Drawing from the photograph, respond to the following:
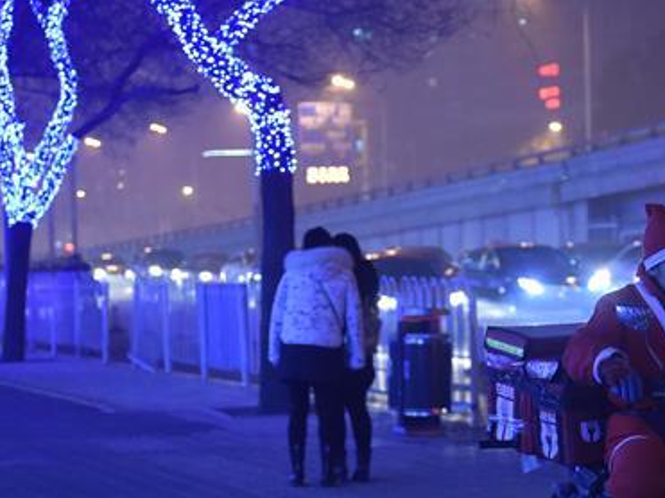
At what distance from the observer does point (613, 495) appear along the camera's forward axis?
6782 millimetres

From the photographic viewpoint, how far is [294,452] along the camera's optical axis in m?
13.7

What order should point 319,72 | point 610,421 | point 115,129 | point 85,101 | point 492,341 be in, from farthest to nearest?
1. point 115,129
2. point 85,101
3. point 319,72
4. point 492,341
5. point 610,421

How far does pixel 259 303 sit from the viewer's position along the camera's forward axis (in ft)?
73.8

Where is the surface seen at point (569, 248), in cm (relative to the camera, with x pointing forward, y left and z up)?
(5367, -665, 2)

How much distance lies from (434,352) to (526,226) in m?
53.7

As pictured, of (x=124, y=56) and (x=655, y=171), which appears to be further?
(x=655, y=171)

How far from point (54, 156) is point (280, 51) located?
229 inches

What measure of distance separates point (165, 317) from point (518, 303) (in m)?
6.62

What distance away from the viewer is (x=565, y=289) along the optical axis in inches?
1054

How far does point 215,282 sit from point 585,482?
17.8 meters

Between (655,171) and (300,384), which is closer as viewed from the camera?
(300,384)

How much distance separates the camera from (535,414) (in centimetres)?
777

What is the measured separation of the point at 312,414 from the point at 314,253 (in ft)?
17.2

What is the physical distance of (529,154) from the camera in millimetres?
70960

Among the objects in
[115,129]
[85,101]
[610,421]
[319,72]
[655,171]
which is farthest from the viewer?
[655,171]

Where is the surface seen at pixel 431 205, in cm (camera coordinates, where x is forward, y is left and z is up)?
(7667, -394, 176)

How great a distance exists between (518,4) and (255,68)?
153 inches

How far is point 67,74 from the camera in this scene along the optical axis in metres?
26.6

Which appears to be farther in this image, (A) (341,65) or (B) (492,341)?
(A) (341,65)

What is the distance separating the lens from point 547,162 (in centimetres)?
6880

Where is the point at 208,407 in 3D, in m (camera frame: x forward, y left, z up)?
(20.68, 1.31, -1.69)

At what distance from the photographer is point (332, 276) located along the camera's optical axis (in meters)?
13.5
